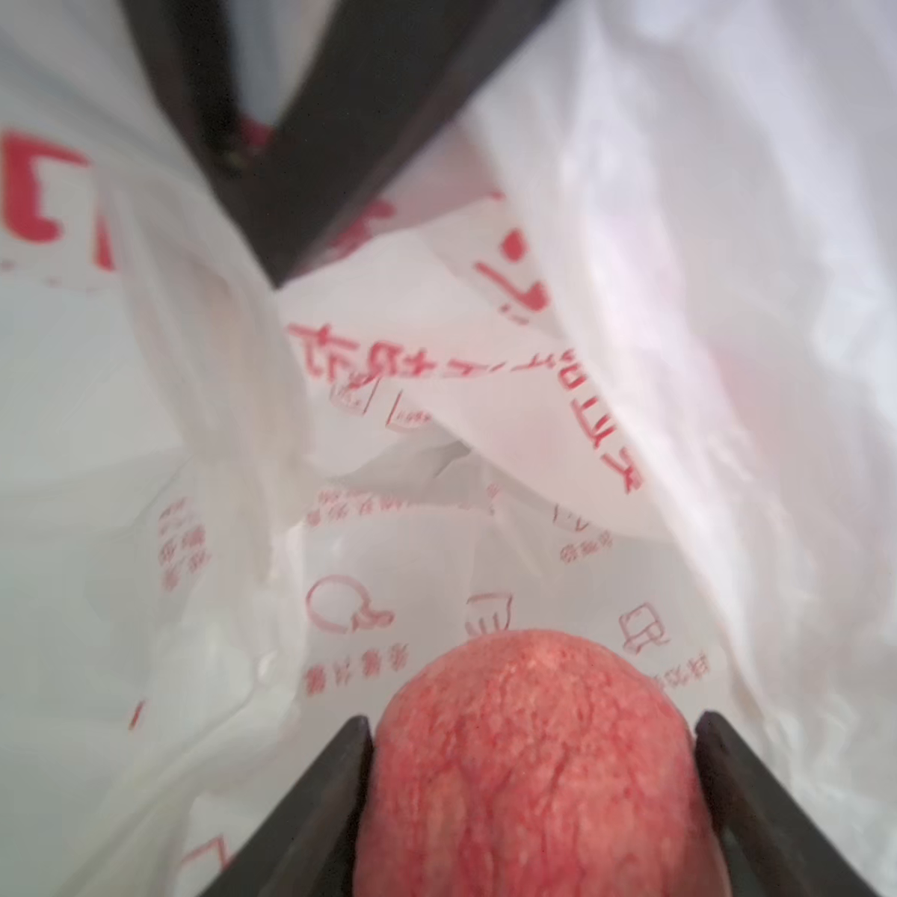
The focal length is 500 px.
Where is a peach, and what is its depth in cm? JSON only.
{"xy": [532, 776], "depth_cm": 7.1}
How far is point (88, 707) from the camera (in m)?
0.188
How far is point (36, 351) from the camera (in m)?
0.216
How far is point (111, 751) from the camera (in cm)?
18.6
